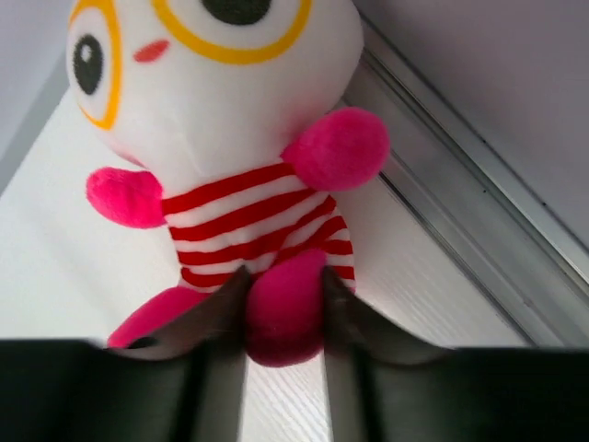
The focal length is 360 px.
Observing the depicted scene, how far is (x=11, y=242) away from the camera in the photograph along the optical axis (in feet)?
0.887

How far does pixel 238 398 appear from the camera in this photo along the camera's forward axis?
98 mm

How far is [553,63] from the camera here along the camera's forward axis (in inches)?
5.83

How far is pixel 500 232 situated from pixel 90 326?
266mm

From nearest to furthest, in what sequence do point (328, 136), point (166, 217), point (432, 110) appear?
point (328, 136)
point (166, 217)
point (432, 110)

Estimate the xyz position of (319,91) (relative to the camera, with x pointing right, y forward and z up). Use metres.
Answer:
(0.009, 0.126, 0.047)

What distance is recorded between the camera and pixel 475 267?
0.172 meters

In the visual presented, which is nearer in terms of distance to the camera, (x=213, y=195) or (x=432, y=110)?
(x=213, y=195)

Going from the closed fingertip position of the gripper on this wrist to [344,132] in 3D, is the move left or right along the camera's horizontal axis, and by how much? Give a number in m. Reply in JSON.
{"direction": "right", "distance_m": 0.020}

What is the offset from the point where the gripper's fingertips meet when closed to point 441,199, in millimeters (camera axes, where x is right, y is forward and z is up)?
(74, 23, 32)

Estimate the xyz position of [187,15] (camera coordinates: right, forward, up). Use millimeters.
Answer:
(-33, 110, 64)

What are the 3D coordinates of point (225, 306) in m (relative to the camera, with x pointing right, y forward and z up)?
(-0.019, 0.099, -0.023)

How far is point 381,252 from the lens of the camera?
0.183 m

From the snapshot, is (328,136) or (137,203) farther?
(137,203)

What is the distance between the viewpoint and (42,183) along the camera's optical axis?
0.252 m

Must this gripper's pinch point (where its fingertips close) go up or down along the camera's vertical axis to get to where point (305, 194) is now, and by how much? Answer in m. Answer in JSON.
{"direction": "up", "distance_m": 0.031}

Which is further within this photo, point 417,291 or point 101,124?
point 417,291

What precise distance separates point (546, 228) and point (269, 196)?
124 millimetres

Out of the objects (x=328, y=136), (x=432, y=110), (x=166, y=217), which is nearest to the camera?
(x=328, y=136)

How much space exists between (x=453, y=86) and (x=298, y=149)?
88mm

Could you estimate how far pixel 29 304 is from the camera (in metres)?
0.272

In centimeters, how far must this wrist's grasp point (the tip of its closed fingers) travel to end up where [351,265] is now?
2.8

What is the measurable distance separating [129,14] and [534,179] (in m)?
0.171

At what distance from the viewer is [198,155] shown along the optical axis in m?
0.121

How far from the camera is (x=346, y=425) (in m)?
0.074

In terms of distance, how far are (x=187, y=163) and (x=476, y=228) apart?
13.3 centimetres

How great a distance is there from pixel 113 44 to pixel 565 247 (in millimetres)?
195
